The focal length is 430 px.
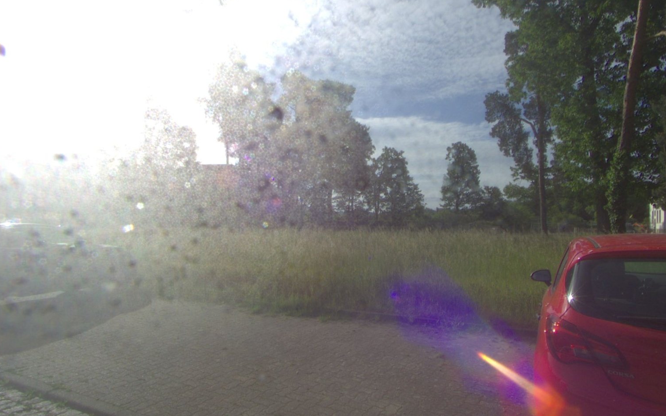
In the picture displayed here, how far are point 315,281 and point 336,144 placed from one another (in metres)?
51.3

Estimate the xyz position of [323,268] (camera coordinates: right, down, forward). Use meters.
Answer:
(-0.19, 1.16, 8.55)

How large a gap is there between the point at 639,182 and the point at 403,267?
23314 mm

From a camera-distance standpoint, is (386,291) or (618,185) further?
(618,185)

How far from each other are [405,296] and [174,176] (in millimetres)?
65979

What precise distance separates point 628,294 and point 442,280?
16.3ft

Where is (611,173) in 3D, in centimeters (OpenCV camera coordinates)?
(1487, -177, 2347)

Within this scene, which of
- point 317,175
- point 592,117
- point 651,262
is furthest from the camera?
point 317,175

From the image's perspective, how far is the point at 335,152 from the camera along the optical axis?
57049mm

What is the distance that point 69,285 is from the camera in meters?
8.62

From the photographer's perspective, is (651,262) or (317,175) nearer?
(651,262)

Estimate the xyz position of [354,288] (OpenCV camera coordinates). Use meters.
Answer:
(0.41, 1.48, 8.15)

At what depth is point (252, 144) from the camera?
48.7 metres

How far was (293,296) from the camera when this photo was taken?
7.86 m

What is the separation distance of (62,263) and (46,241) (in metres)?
1.49

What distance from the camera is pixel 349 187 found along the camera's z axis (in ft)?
178

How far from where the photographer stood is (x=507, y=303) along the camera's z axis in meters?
6.67

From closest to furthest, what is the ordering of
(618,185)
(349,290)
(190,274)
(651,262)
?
(651,262), (349,290), (190,274), (618,185)

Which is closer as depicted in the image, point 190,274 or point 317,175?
point 190,274

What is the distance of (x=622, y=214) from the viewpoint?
70.7ft

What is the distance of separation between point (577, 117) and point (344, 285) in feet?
70.7

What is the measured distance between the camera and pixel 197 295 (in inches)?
354

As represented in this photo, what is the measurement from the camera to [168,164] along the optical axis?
235 ft
